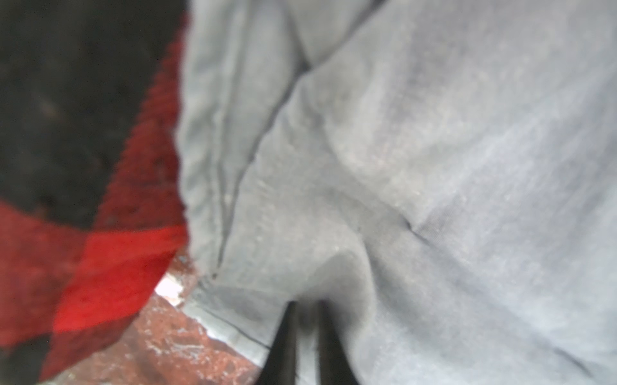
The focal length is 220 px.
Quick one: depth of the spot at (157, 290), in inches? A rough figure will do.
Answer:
around 4 in
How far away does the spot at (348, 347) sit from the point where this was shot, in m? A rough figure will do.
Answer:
around 0.09 m
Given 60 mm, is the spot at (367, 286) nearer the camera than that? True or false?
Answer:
false
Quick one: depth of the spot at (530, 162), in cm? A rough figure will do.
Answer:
around 7 cm
